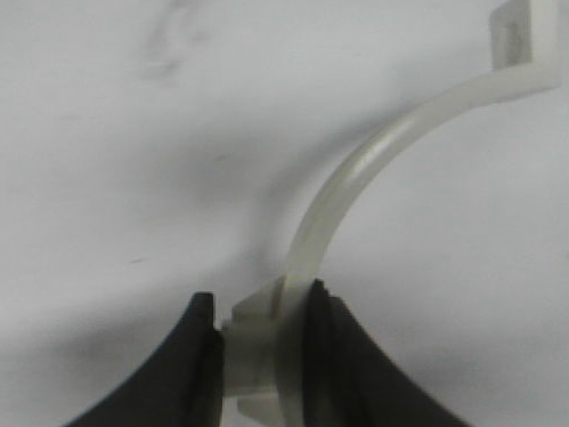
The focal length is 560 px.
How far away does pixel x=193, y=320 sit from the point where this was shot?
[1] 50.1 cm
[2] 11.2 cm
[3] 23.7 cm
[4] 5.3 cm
2
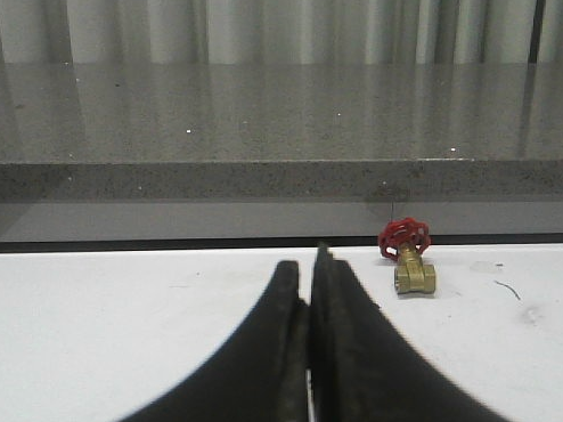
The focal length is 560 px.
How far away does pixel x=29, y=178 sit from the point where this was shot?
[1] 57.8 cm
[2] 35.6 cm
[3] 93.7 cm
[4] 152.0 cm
1
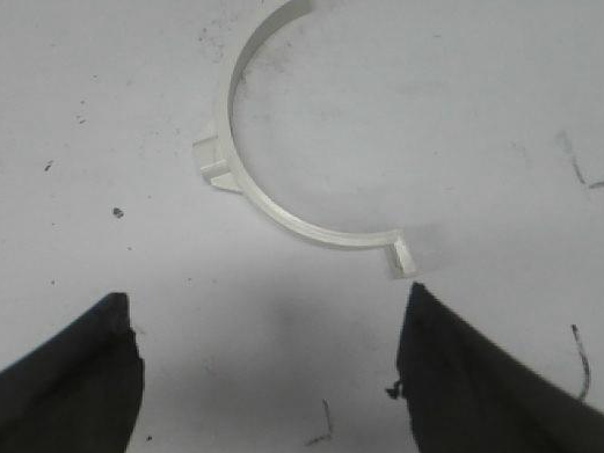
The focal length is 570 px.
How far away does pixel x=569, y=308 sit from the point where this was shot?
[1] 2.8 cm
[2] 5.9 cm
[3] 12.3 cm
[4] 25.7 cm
4
